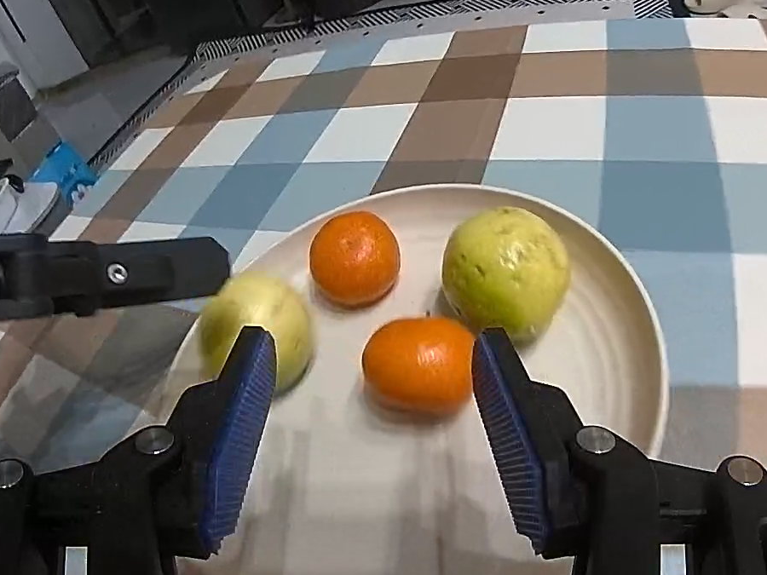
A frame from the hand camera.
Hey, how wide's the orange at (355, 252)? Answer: 4.0 cm
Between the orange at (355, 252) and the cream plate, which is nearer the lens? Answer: the cream plate
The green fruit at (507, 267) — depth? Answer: 17.3 cm
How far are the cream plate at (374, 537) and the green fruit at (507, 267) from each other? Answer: 10.5 cm
